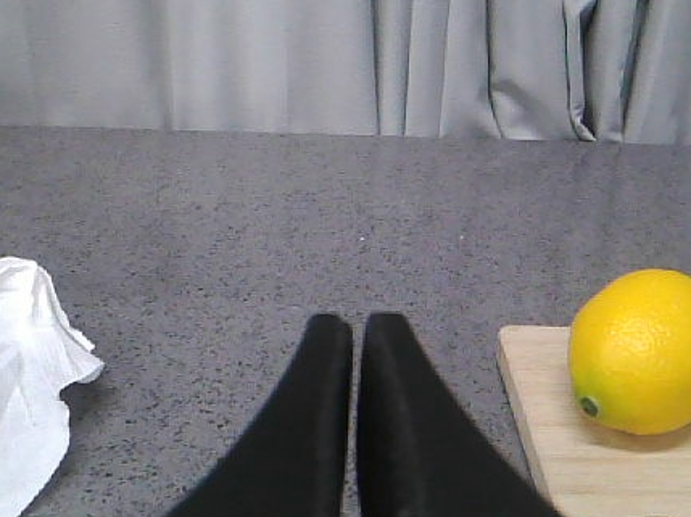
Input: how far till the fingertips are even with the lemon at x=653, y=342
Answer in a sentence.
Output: The fingertips would draw even with the lemon at x=653, y=342 after a forward move of 19.4 cm.
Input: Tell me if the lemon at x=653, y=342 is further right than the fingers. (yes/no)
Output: yes
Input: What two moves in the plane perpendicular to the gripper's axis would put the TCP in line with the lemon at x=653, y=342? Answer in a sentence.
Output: The in-plane displacement from the gripper axis to the lemon at x=653, y=342 amounts to 13.0 cm to the right and 12.9 cm down.
